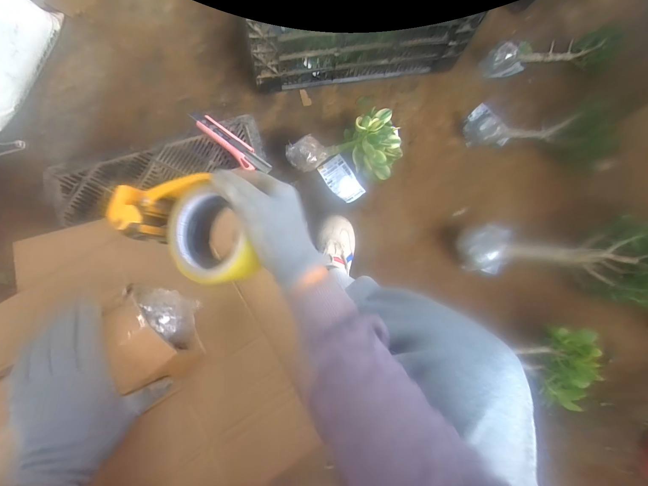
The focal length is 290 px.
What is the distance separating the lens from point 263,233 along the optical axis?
0.810 ft

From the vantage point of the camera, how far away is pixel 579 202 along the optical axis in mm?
969

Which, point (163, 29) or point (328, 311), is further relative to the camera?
point (163, 29)

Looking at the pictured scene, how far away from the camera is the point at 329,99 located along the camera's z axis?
2.732 ft

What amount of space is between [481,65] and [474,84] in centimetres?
5.3

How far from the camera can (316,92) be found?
0.834 metres

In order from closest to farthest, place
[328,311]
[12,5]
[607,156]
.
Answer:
[328,311], [12,5], [607,156]

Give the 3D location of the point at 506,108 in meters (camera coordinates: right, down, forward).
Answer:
(0.567, -0.418, 0.907)

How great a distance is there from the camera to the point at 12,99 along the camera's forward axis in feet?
2.616

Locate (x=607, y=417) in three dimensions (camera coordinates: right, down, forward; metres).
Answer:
(0.714, 0.441, 0.736)

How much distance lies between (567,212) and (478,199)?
1.356 feet

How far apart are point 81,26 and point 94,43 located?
0.070m

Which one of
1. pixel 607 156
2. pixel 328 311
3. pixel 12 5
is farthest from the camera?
pixel 607 156

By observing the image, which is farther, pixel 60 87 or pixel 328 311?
pixel 60 87

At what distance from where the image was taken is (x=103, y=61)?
33.68 inches

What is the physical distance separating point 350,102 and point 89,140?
0.741 meters

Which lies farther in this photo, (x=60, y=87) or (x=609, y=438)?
(x=60, y=87)

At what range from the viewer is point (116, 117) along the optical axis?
81.1 cm

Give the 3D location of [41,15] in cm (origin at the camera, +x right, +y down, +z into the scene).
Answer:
(-77.3, -62.2, 78.9)

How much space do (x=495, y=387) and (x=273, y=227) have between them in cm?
25.4

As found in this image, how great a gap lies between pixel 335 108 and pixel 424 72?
30.0cm

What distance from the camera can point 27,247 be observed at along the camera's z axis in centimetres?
44.4

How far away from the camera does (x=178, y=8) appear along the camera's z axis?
0.881 meters
